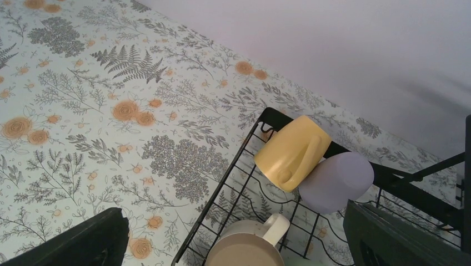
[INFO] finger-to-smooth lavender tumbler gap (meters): 0.252
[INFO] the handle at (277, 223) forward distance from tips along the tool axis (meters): 0.141
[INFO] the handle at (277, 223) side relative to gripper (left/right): right
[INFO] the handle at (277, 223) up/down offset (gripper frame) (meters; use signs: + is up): -0.145
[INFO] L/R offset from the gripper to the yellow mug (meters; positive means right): +0.065
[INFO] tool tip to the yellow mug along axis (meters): 0.221
